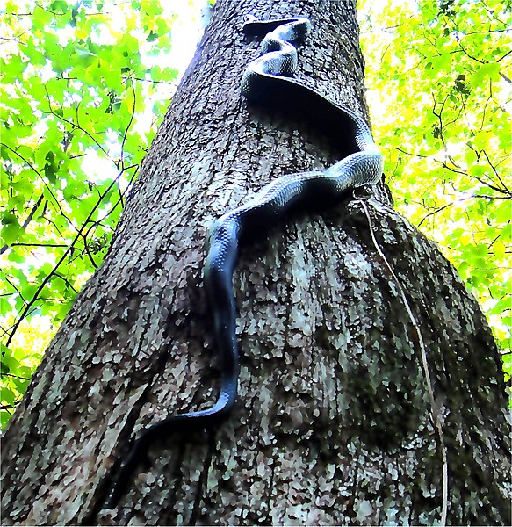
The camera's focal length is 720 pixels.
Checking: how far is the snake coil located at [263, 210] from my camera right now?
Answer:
It's roughly 109.8 centimeters from the lens.
